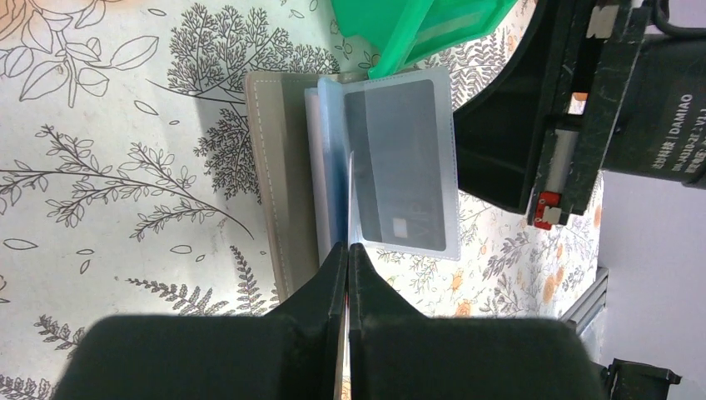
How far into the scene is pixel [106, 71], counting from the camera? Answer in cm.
12.9 cm
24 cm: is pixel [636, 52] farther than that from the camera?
no
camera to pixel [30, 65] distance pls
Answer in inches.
4.5 in
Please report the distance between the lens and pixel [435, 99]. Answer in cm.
14.0 cm
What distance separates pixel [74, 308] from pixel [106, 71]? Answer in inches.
3.5 in
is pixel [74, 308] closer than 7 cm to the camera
no
